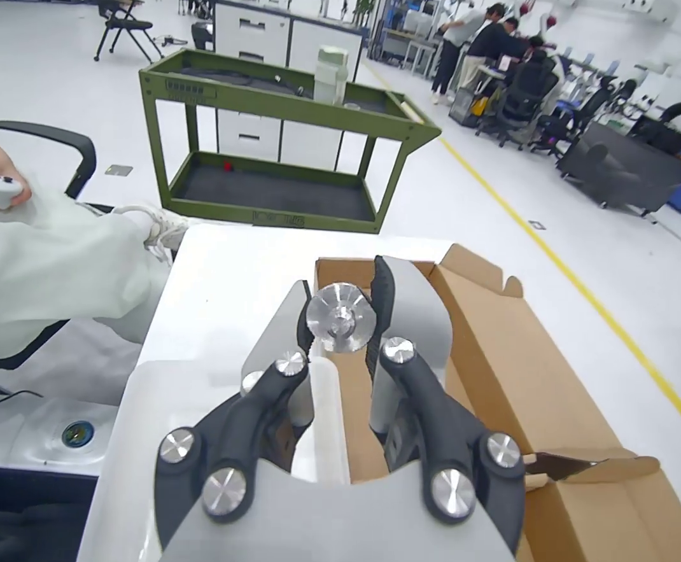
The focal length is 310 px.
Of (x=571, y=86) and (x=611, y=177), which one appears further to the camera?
(x=571, y=86)

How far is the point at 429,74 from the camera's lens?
17.798ft

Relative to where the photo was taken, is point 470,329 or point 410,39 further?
point 410,39

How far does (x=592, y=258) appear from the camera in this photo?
206.2cm

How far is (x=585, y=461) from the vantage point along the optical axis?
292 millimetres

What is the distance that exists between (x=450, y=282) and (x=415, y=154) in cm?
257.4

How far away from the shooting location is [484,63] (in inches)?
147.97

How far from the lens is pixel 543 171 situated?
131.38 inches

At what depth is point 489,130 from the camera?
383.9 centimetres

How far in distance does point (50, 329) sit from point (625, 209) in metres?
4.536

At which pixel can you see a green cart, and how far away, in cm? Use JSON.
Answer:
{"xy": [286, 144], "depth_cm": 180.9}

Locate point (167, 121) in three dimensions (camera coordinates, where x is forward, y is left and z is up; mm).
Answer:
(2277, 1286, 1184)

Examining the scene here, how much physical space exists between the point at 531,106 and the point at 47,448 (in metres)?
4.689

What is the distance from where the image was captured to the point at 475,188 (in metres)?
2.500

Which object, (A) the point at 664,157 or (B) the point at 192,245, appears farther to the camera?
(A) the point at 664,157

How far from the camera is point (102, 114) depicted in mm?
2133

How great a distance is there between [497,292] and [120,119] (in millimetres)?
2674

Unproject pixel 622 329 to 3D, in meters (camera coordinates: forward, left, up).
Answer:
(1.545, -1.565, -0.269)
